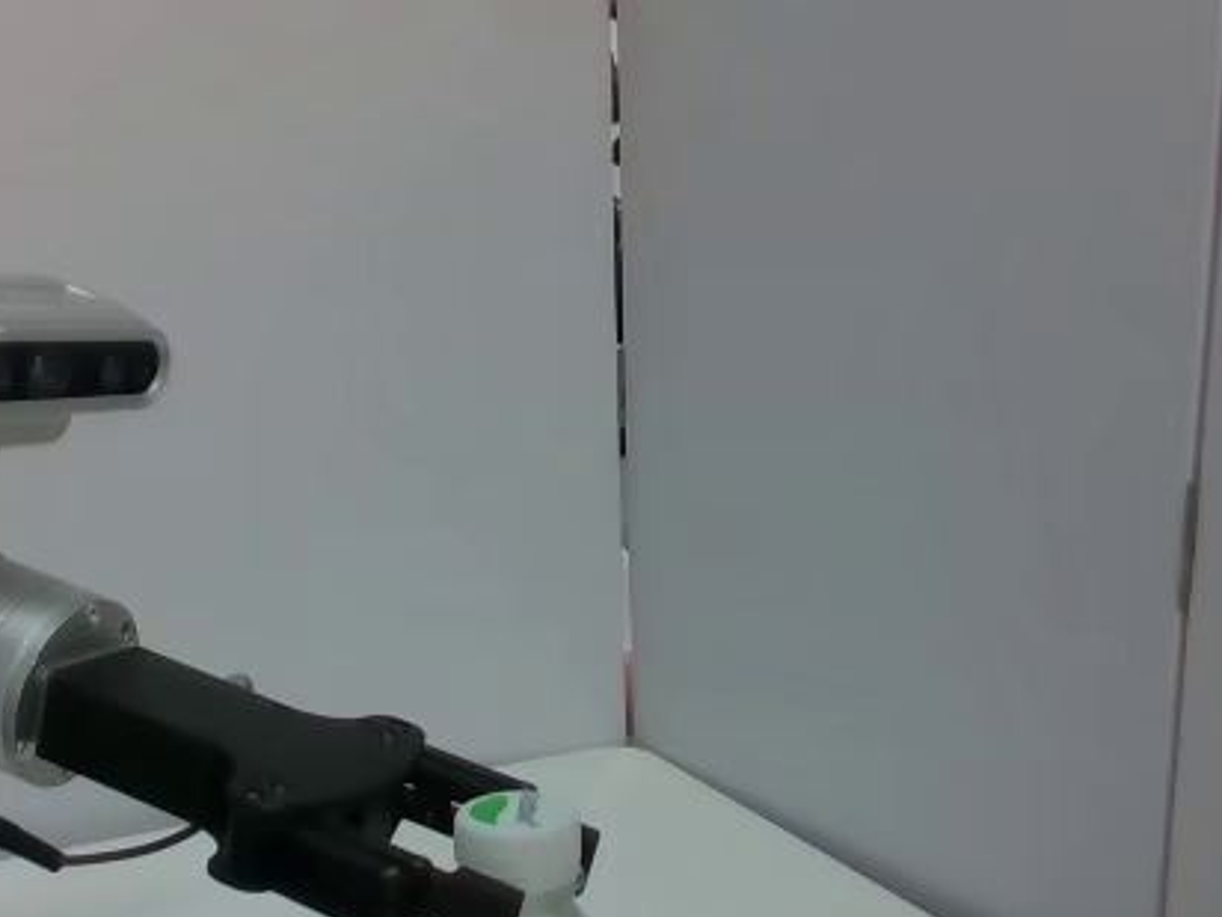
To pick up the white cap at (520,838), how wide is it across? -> 3.1 cm
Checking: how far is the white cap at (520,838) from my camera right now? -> 43.9 cm
